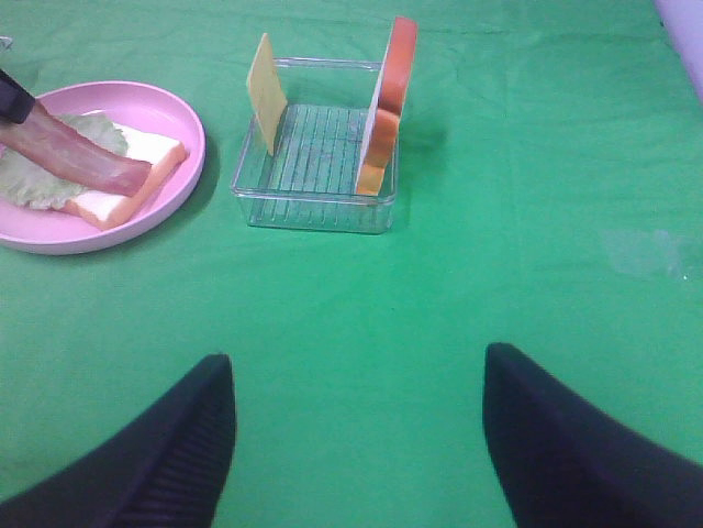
How far apart are the jaw tips and the bread slice at pixel <103, 209>, in centimetres? No need to be exact.
39
